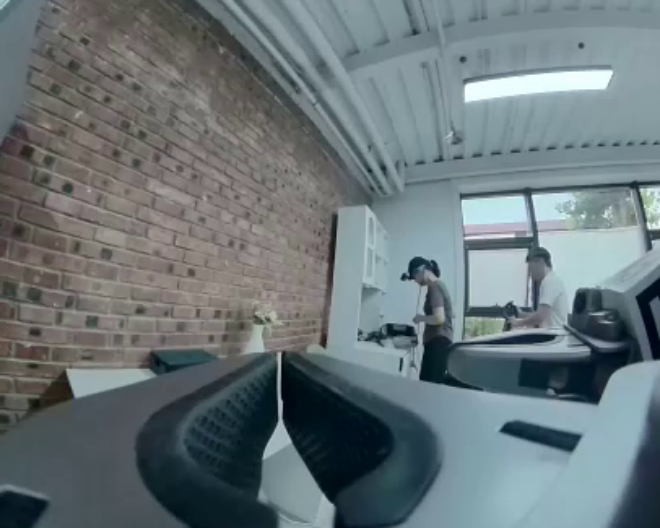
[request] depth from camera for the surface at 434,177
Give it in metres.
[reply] 3.311 metres.
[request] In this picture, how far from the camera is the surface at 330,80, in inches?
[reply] 63.4 inches.
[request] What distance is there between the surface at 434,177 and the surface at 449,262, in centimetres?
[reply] 117.5 centimetres.
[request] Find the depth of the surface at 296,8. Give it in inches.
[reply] 37.4 inches.
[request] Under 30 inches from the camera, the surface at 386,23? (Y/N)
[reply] N.
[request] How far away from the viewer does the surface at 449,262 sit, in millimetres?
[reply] 3196 millimetres.
